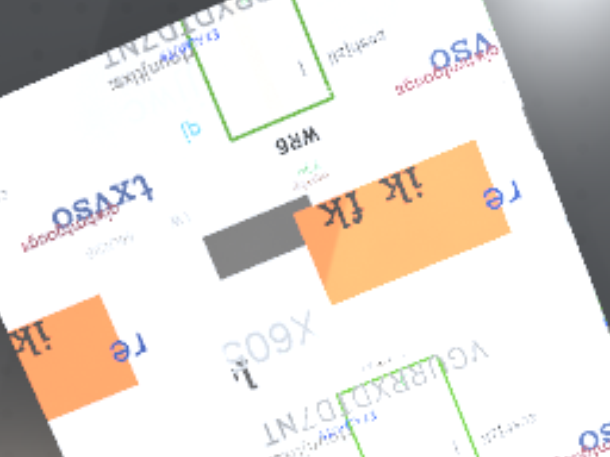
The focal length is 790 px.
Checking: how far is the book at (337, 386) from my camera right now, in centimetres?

23.4 centimetres.

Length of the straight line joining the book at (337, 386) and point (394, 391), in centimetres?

1.7 centimetres.

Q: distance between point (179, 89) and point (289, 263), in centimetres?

6.0 centimetres.

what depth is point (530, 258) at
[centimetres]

22.8 centimetres.

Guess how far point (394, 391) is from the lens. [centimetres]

23.1 centimetres.

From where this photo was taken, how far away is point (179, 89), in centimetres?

24.6 centimetres.

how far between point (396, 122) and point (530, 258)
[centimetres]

5.6 centimetres.

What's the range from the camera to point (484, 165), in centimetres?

23.2 centimetres.

